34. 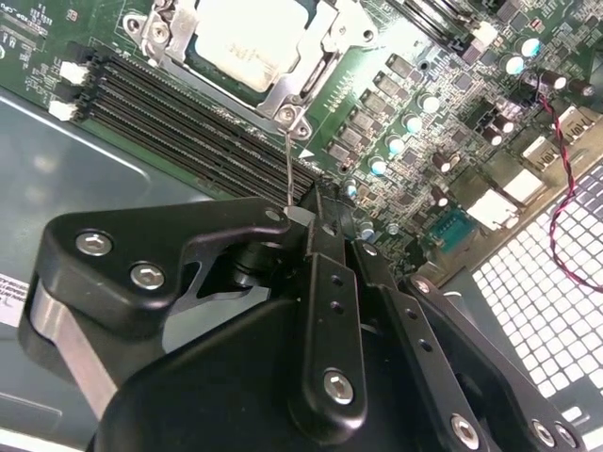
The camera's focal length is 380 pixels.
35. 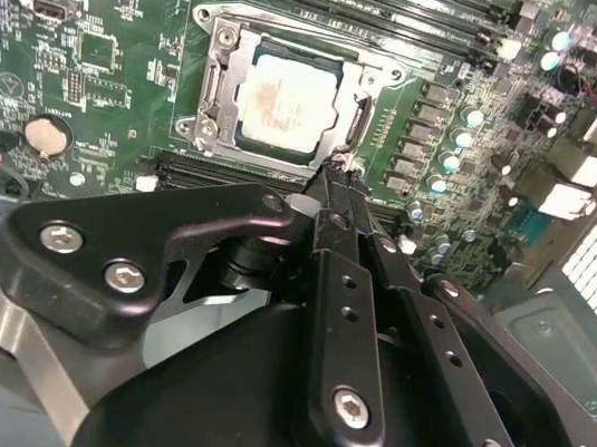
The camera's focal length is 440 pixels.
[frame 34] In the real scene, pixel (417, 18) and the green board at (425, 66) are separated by 2.2 cm, point to point.
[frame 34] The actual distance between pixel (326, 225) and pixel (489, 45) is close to 12.9 cm.
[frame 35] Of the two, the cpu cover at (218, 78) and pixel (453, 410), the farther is the cpu cover at (218, 78).
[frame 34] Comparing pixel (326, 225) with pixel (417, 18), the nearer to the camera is pixel (326, 225).
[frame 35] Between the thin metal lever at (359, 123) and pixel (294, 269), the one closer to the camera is pixel (294, 269).
